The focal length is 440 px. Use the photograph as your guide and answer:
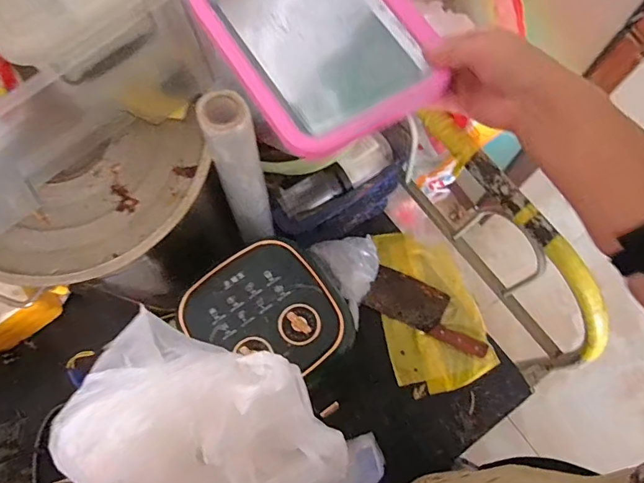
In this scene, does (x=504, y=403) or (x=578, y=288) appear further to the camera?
(x=504, y=403)

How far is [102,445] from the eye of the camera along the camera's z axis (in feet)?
0.979

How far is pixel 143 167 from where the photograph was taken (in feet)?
2.037

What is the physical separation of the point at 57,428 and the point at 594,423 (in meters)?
1.509

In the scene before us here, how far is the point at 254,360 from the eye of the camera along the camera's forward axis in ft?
1.033

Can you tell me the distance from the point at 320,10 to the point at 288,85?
0.090 m

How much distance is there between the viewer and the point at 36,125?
59.5cm

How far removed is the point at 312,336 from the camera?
638 millimetres

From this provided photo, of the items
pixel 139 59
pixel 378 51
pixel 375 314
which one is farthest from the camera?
pixel 375 314

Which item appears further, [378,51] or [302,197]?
[302,197]

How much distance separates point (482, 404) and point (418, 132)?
573 mm

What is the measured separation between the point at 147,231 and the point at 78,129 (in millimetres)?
164

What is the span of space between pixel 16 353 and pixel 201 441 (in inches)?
34.61

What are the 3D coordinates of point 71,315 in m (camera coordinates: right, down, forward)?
(-0.575, 0.174, 1.006)

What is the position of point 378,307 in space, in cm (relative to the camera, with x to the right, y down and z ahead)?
(12.6, 15.0, 97.0)

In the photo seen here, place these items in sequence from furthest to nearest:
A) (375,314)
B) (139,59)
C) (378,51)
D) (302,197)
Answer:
(375,314) > (302,197) > (139,59) > (378,51)

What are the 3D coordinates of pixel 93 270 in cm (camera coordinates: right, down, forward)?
(-29.0, 4.0, 56.4)

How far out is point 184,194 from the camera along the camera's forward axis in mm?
617

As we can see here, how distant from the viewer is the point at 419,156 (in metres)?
0.907

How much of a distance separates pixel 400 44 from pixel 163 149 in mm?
357

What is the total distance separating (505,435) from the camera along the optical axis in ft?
4.316

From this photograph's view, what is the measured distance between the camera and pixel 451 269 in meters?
0.998

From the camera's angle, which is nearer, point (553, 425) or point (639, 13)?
point (639, 13)
